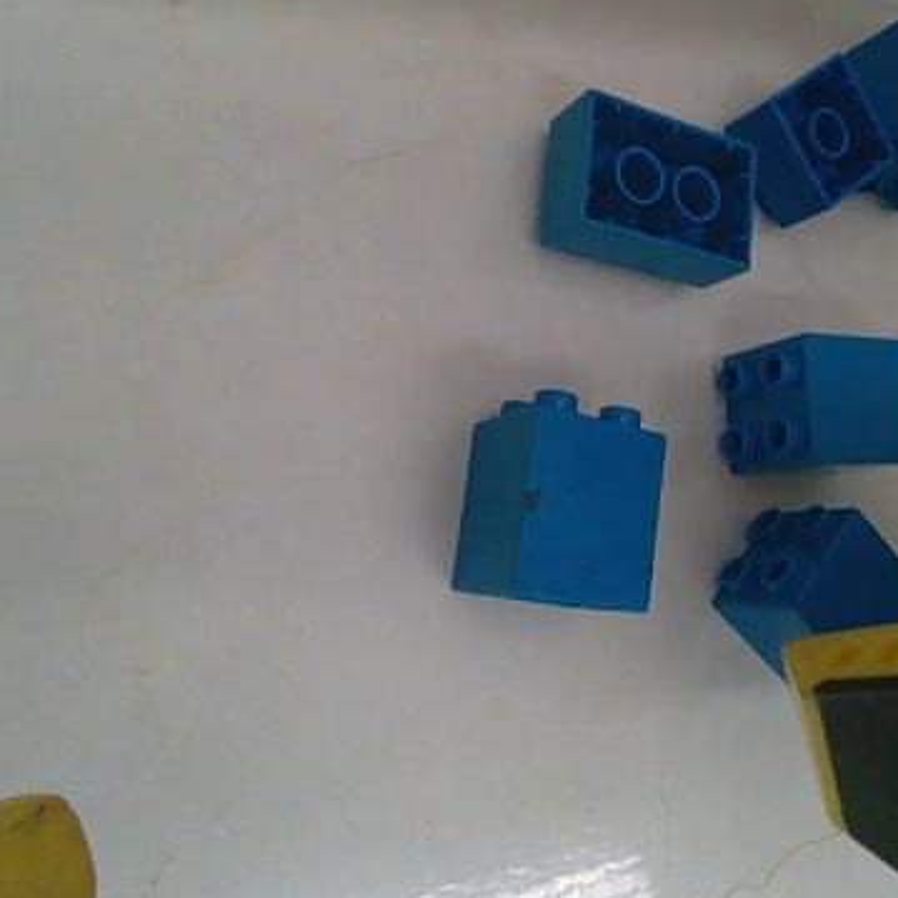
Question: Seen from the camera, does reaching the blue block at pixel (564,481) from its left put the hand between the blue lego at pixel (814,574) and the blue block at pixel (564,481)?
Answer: no

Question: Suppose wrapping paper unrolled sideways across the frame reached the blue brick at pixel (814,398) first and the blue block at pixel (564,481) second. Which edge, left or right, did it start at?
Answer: right

